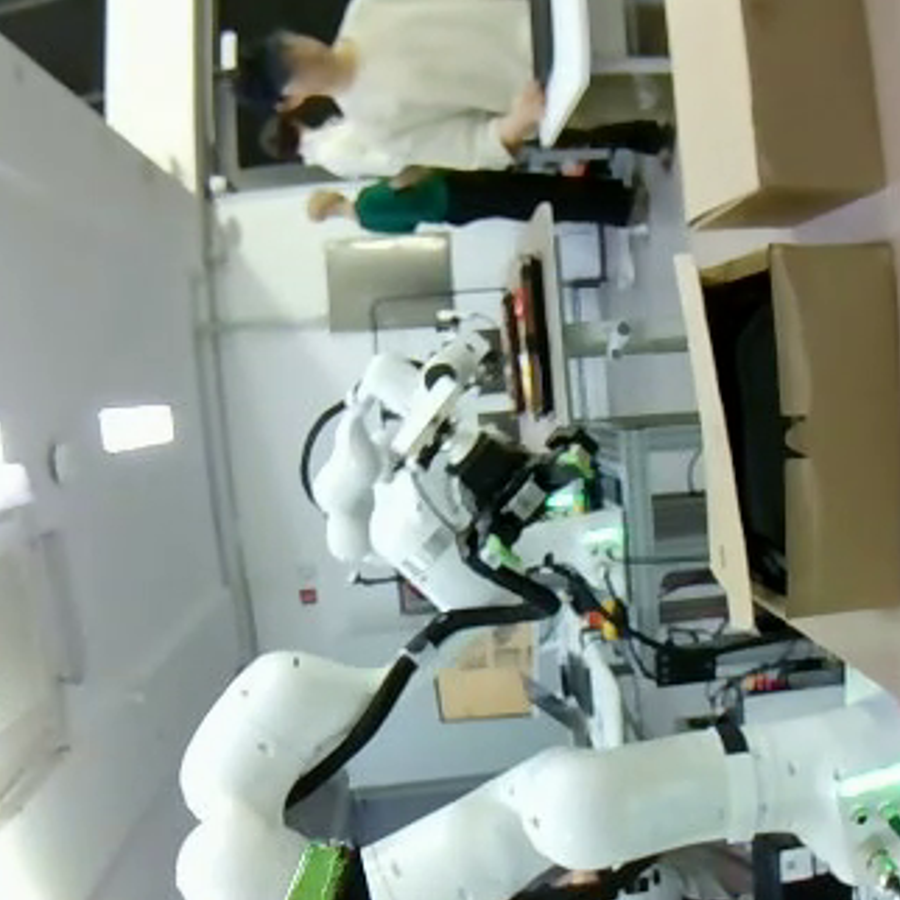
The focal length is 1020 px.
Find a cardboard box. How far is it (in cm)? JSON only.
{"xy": [823, 437], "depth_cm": 63.1}
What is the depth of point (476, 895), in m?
0.904
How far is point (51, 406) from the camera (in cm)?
323.2
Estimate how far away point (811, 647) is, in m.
2.667
